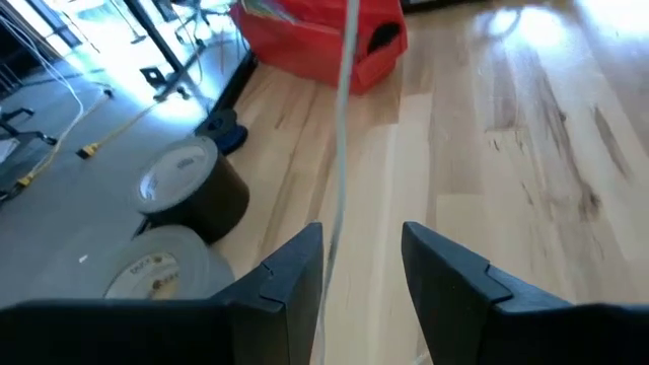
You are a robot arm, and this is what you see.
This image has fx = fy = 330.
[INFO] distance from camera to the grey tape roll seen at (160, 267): 335 mm
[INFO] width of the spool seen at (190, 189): 101 mm
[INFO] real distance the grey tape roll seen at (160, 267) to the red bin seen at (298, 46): 350 mm
